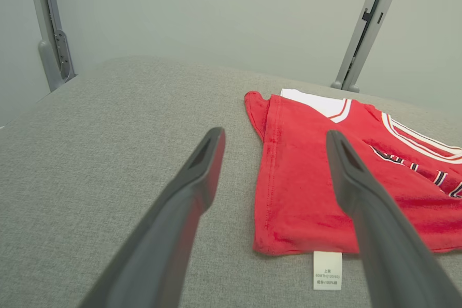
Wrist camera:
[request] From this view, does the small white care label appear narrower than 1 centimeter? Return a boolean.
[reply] False
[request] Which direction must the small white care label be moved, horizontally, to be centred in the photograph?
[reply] Left
